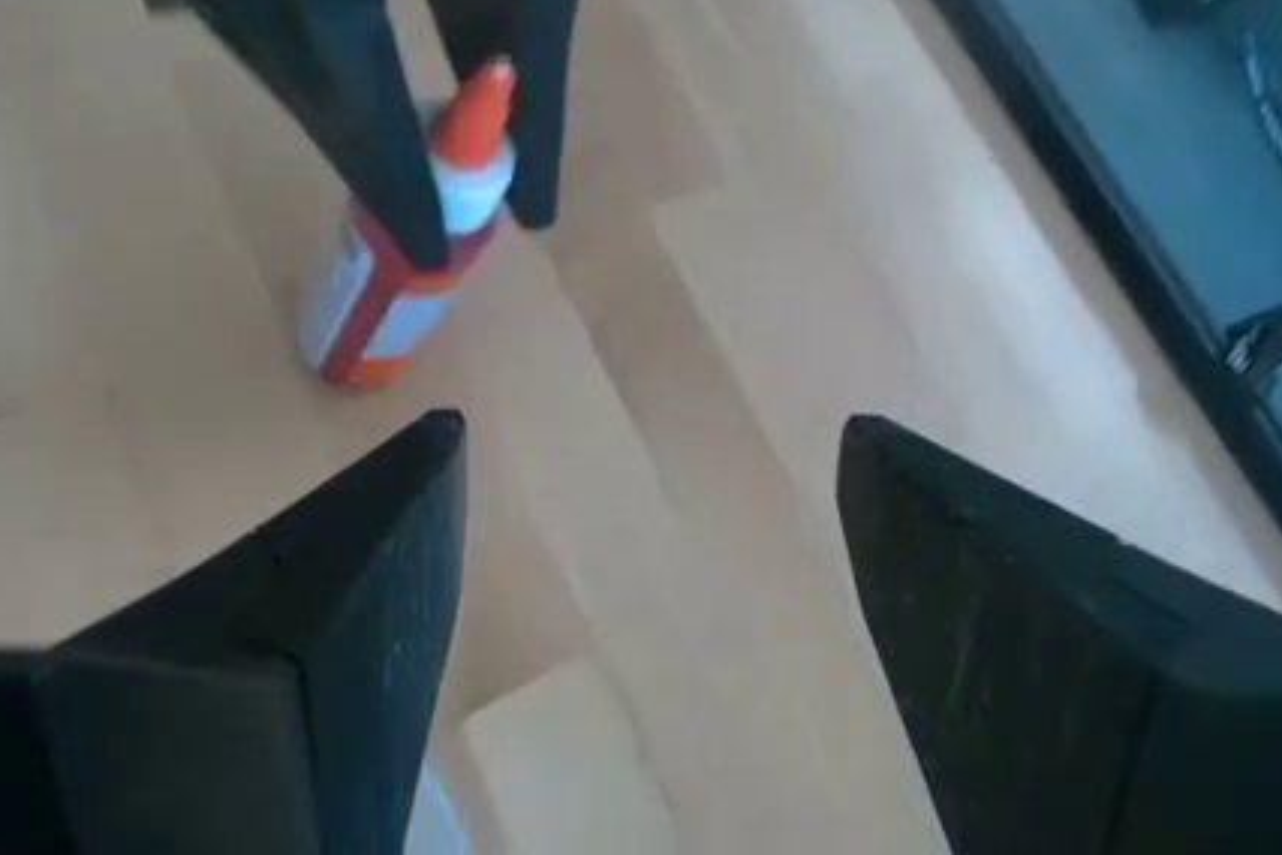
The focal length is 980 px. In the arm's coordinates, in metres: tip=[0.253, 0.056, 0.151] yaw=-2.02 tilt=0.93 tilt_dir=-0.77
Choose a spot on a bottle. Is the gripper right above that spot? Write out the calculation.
Bottle: at (386, 284)
Where the gripper would land: (347, 681)
Error right in the picture ≈ -0.013 m, ignoring height (the point only appears right of the landing spot because of the viewpoint)
Error up in the picture ≈ 0.079 m
Picture right, in the arm's axes = (cos(yaw), sin(yaw)) = (cos(-2.02), sin(-2.02)) = (-0.434, -0.901)
Picture up, in the arm's axes = (-sin(yaw), cos(yaw)) = (0.901, -0.434)
Move = error right × picture right + error up × picture up = -0.013 × (-0.434, -0.901) + 0.079 × (0.901, -0.434) = (0.077, -0.023) m
Goal = tip + move = (0.253, 0.056) + (0.077, -0.023) = (0.330, 0.033) m
Length of the move = √(0.077² + (-0.023)²) = 0.080 m
Lined up (within 0.02 m)? 0.080 ≥ 0.02, so no
